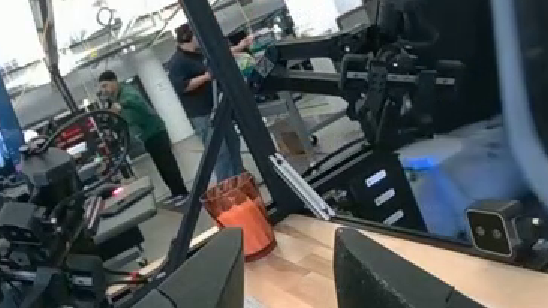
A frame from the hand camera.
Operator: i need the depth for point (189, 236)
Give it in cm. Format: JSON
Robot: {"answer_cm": 80.2}
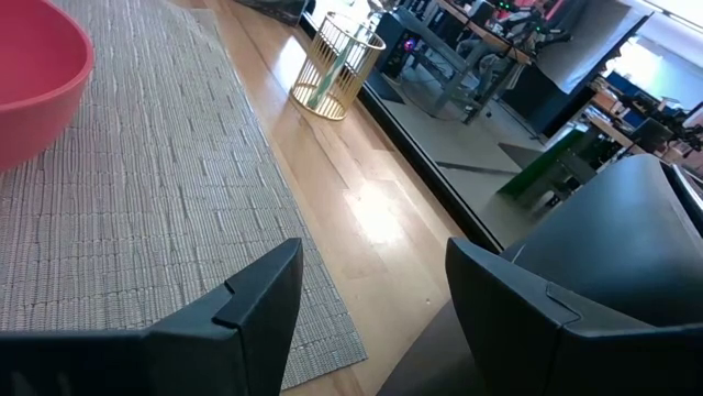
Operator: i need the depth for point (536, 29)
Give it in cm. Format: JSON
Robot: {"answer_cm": 283.2}
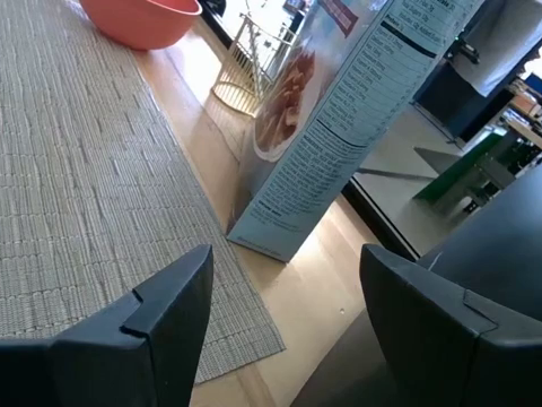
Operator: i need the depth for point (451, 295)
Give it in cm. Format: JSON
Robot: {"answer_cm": 7.4}
